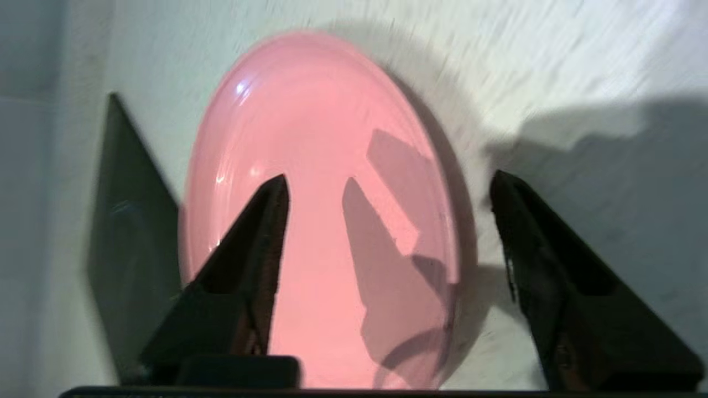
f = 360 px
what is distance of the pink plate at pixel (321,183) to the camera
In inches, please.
Roughly 7.8 in
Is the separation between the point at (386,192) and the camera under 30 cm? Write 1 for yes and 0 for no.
1
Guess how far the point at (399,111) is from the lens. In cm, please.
Roughly 15.5 cm
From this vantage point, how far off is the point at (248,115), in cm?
Roughly 23.3 cm
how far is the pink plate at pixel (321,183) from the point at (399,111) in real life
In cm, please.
Roughly 6.3 cm
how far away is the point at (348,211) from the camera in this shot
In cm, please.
Roughly 18.3 cm
